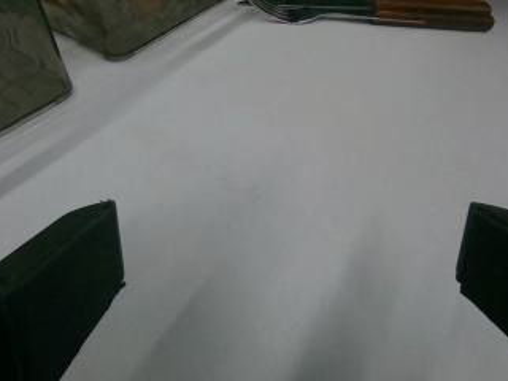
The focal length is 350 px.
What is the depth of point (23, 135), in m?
0.16
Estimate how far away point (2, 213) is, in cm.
13.8
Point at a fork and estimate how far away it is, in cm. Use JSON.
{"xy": [457, 15], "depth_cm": 26.4}
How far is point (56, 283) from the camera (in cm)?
6.0
